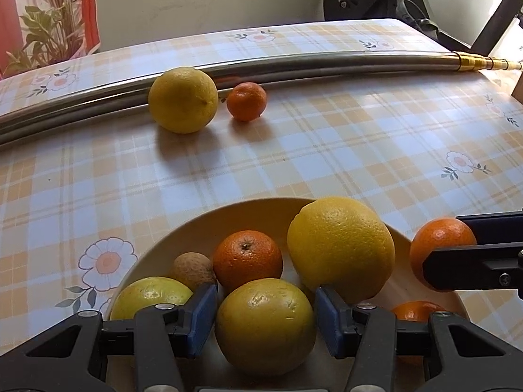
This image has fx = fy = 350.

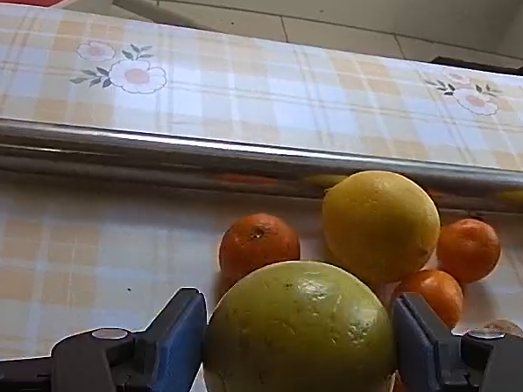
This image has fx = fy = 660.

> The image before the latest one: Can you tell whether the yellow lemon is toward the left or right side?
left
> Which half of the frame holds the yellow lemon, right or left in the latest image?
right
